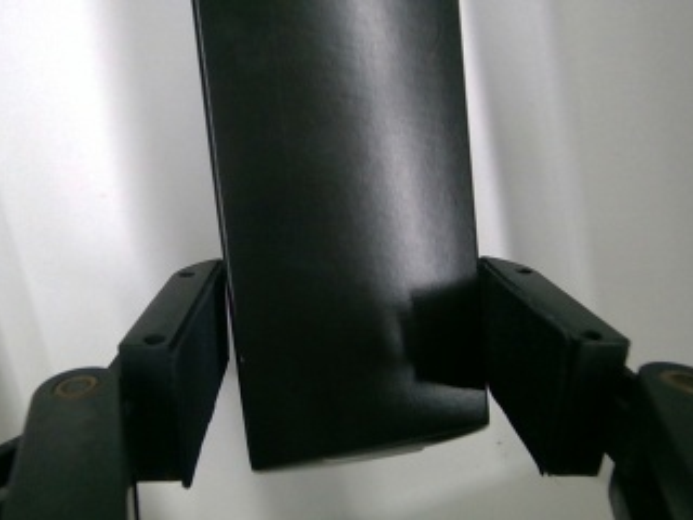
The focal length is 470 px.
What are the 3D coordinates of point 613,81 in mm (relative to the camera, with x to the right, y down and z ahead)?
(88, -59, 162)

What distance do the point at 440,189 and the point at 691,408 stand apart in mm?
50

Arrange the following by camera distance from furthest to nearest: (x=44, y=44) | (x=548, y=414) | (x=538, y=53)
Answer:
1. (x=538, y=53)
2. (x=44, y=44)
3. (x=548, y=414)

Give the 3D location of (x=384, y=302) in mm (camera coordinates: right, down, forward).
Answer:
(7, 8, 88)

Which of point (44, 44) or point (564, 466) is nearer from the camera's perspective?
point (564, 466)

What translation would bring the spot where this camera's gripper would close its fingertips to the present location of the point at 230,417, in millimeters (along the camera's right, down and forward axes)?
(-36, 42, 31)

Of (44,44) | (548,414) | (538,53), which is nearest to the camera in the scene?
(548,414)

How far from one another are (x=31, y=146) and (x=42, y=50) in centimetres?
2.6

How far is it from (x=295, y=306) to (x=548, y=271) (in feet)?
0.362

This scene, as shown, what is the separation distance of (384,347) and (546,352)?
0.089 feet

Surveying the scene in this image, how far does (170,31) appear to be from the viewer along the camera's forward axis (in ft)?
0.419

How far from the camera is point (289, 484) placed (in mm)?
150

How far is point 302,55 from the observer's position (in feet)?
0.278

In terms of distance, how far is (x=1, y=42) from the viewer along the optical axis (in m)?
0.117

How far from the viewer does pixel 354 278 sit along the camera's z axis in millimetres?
87

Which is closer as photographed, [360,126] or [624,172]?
[360,126]

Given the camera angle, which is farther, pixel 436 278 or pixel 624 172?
pixel 624 172

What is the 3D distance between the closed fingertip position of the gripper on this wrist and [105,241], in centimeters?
7.2

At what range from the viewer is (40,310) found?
127mm

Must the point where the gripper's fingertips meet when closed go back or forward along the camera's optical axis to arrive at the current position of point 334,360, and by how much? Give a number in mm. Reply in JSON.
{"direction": "back", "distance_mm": 27}

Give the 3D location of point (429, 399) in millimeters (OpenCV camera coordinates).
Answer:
(15, 26, 89)

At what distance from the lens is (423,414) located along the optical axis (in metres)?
0.089

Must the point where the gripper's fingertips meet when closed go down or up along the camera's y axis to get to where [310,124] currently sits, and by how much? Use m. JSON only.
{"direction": "up", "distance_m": 0.031}

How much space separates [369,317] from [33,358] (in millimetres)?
103

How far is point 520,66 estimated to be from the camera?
153 millimetres

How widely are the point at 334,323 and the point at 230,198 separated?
0.030 m

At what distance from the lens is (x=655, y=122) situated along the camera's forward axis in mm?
169
